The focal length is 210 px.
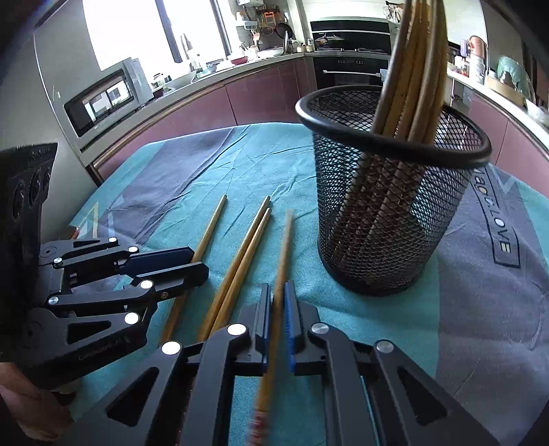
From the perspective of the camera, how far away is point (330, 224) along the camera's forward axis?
0.341ft

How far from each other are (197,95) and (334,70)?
1.615m

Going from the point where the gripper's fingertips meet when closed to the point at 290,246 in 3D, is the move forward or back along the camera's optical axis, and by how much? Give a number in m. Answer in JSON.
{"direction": "forward", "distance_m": 0.021}

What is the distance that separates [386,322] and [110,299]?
0.495ft

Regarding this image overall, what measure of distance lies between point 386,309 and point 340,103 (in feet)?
0.395

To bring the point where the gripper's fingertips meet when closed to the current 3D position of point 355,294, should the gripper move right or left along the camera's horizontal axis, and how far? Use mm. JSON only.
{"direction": "right", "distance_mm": 47}

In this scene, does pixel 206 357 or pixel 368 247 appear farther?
pixel 368 247

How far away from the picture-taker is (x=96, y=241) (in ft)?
0.402

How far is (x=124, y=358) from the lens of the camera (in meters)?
0.111

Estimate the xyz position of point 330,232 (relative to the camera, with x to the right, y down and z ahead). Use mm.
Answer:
(29, -3, 108)

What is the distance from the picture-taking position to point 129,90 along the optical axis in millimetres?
520

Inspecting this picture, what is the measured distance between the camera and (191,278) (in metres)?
0.131

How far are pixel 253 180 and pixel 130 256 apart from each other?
0.137 meters

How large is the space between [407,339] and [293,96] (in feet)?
6.546

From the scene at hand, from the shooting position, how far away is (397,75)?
76 millimetres

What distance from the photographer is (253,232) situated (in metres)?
0.163

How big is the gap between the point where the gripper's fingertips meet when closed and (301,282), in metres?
0.017

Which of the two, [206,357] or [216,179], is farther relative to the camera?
[216,179]

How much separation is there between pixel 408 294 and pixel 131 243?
0.254 m

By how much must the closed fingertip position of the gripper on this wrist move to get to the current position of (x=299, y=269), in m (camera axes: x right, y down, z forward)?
(0.014, -0.016, 0.008)

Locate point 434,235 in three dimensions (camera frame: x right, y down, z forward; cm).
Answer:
(7.3, -0.1, 7.6)

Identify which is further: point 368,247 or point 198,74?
point 198,74

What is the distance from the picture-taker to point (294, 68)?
4.794ft

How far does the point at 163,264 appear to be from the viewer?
13.9cm

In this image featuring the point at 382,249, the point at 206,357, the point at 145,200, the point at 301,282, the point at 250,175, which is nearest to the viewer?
the point at 206,357

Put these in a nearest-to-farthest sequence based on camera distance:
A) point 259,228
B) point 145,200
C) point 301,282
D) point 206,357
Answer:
point 206,357 < point 301,282 < point 259,228 < point 145,200

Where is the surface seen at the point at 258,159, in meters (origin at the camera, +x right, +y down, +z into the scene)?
(-0.020, -0.092, 0.234)
